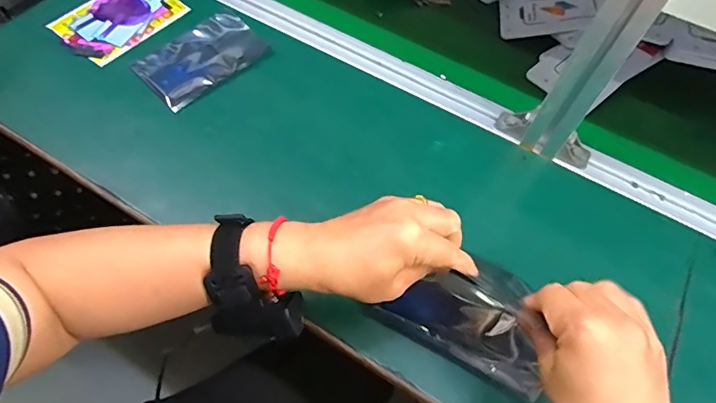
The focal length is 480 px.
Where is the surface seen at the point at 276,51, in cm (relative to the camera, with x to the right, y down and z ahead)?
(-10.1, -18.4, 58.3)

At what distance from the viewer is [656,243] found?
49.4 centimetres

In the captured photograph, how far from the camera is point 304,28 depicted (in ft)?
2.02

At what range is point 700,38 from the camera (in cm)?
58.2

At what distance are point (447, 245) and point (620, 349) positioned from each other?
119 mm

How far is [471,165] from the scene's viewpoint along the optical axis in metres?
0.52

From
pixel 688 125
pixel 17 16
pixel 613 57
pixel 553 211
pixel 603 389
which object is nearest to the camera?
pixel 603 389

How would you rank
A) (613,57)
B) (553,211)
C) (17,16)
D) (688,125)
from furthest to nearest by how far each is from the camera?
(688,125) → (17,16) → (553,211) → (613,57)

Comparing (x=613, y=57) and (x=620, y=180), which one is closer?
(x=613, y=57)

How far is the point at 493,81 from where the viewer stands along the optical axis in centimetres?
62.8

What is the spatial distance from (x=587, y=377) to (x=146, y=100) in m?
0.49

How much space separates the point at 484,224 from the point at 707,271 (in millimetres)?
216

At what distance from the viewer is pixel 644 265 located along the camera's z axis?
481 mm

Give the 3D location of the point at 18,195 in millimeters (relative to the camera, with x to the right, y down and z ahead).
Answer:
(-496, -10, 682)

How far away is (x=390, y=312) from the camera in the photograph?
418 mm

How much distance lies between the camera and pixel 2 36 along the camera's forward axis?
22.05 inches

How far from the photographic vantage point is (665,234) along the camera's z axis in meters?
0.50

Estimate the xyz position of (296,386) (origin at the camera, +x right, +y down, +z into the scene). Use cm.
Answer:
(-7.1, 21.0, 54.7)

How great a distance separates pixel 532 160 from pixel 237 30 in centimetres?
38.1

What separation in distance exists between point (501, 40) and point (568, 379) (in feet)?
1.56

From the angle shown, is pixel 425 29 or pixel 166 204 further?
pixel 425 29

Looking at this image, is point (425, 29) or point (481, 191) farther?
point (425, 29)

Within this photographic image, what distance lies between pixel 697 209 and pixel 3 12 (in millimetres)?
833
